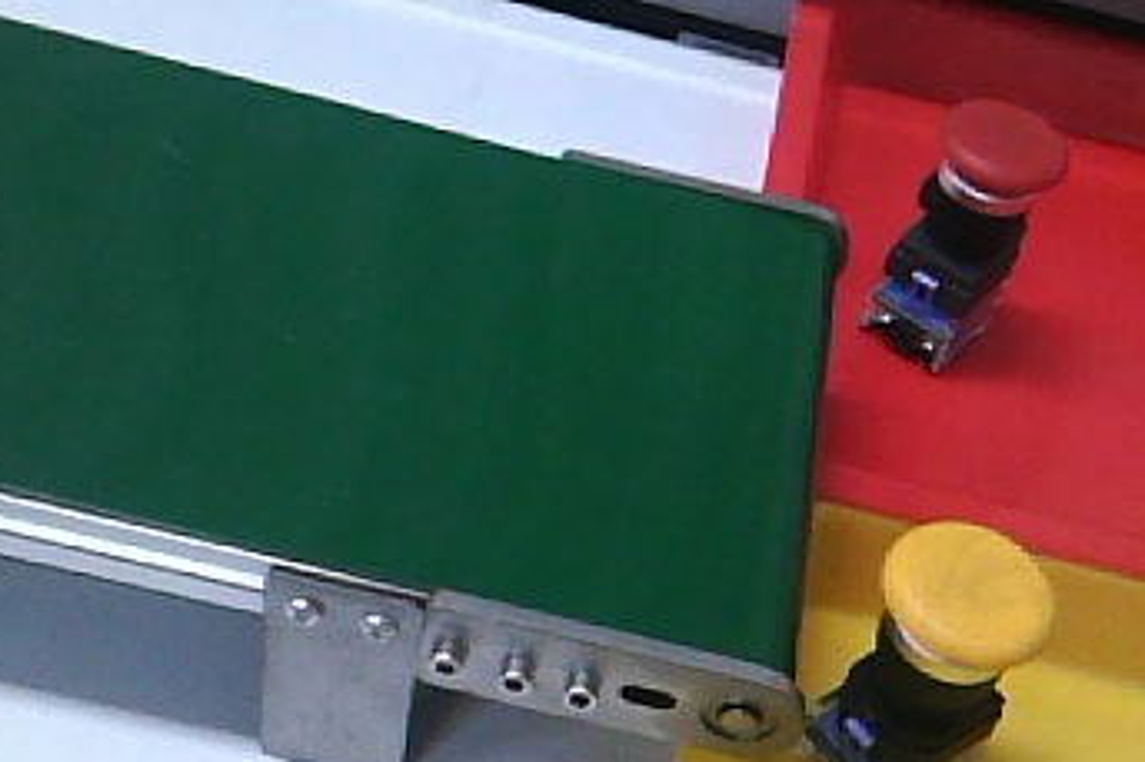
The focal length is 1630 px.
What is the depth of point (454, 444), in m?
0.362
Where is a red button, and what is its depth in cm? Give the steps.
Position in the image: (1003, 148)
Edge pixels: (942, 130), (1062, 170)
Apparent size = √((1062 - 942)² + (170 - 130)²) = 126 px
Real size ≈ 3.5 cm
Distance from the camera = focal length × real size / apparent size = 1630 × 3.5 / 126 = 45.3 cm
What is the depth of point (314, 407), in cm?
36.1
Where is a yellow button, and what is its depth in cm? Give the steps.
Position in the image: (966, 590)
Edge pixels: (936, 522), (999, 669)
Apparent size = √((999 - 936)² + (669 - 522)²) = 160 px
Real size ≈ 3.6 cm
Distance from the camera = focal length × real size / apparent size = 1630 × 3.6 / 160 = 36.7 cm
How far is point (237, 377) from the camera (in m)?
0.363
